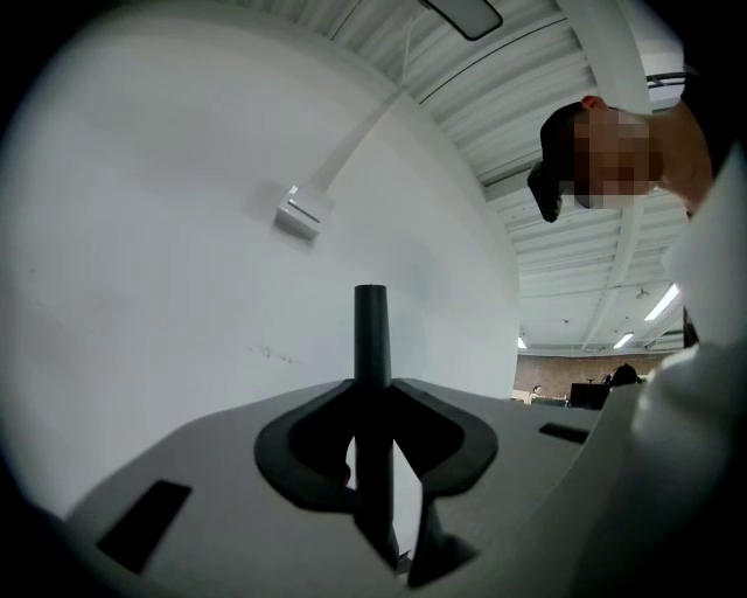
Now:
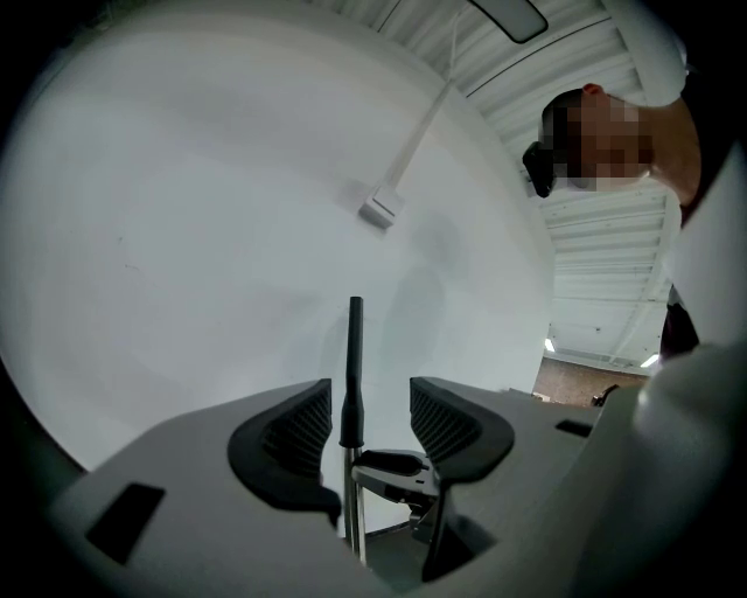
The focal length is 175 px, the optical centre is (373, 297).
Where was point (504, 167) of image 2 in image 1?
[460, 172]
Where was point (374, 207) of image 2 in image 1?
[292, 213]
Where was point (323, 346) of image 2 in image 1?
[238, 402]
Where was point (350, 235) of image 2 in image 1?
[262, 252]
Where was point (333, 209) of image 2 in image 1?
[240, 221]
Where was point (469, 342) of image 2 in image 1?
[437, 365]
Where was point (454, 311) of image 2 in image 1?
[413, 333]
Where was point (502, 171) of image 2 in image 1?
[456, 175]
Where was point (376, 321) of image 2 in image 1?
[307, 363]
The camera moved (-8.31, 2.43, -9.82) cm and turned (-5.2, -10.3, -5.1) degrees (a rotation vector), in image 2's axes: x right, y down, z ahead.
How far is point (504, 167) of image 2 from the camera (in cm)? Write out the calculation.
Same point in image 1: (460, 172)
Lens distortion: too large to triangulate
Depth ≈ 84.0 cm
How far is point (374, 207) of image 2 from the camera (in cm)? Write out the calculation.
Same point in image 1: (292, 213)
Lens distortion: too large to triangulate
Depth ≈ 37.8 cm
